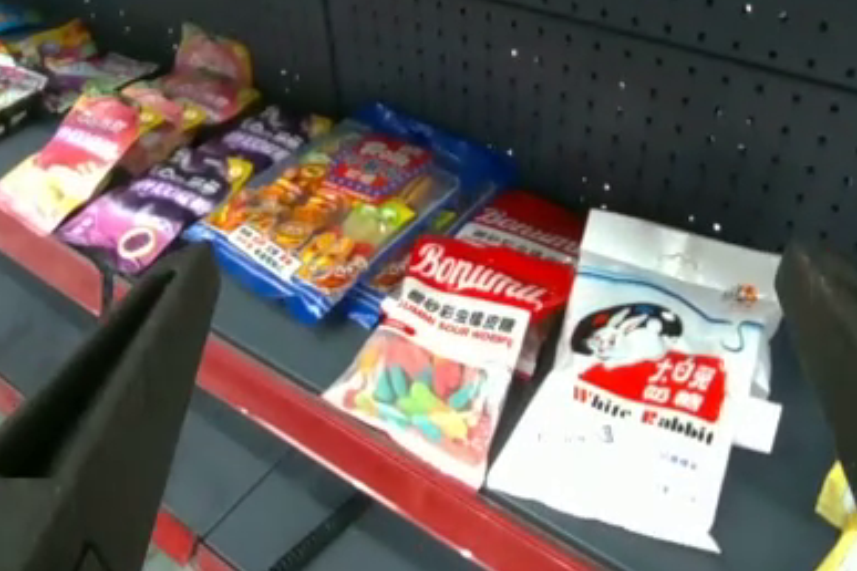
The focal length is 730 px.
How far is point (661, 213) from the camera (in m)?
0.621
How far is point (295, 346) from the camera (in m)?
0.545
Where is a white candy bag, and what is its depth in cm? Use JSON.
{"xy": [645, 406], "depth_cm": 46.1}
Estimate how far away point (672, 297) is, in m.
0.503
